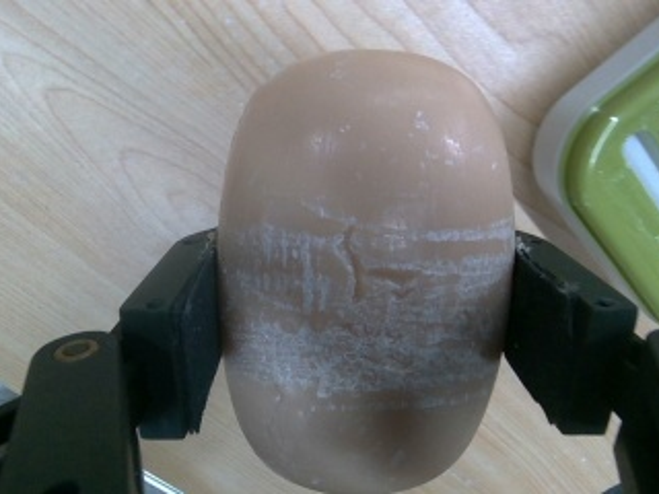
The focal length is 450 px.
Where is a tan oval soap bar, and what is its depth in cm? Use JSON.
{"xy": [365, 225], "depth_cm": 7.1}
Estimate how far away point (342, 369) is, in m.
0.078
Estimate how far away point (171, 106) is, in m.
0.150
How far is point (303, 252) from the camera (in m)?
0.073
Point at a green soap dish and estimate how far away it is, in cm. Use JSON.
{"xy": [653, 145], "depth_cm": 14.7}
